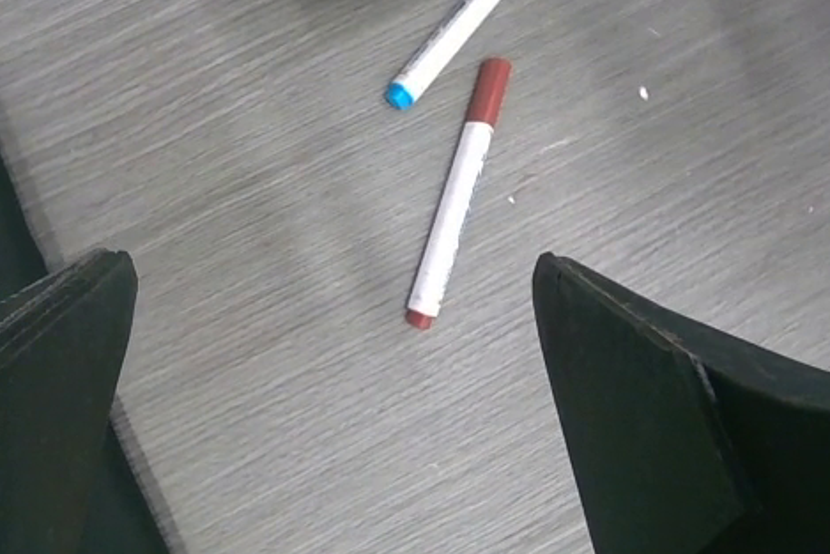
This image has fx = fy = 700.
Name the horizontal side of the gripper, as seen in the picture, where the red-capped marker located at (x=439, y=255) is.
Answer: right
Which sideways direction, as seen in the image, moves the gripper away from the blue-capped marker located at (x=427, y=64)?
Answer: left
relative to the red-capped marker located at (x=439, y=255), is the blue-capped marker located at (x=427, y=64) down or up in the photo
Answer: up
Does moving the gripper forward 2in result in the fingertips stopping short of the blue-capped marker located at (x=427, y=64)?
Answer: yes
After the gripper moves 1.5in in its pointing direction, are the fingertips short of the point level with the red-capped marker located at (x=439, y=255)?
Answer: yes
